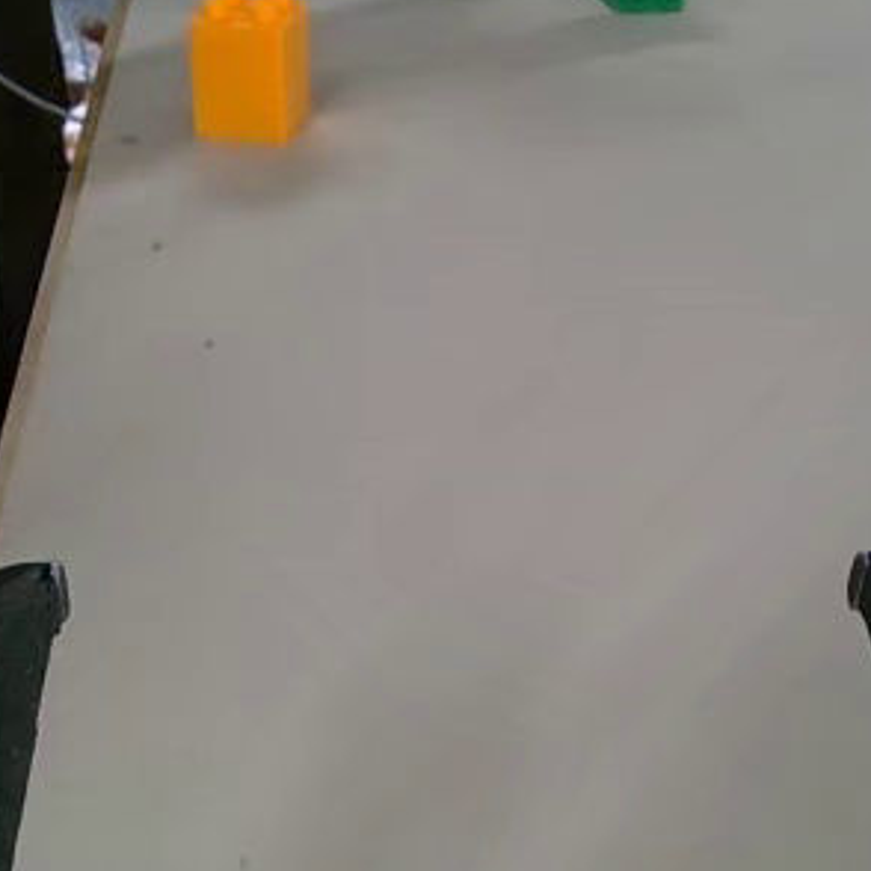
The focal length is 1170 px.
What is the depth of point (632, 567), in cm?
22.8
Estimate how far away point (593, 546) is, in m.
0.233
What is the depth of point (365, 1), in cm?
48.7
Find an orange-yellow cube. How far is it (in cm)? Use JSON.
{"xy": [247, 42], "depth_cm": 36.1}
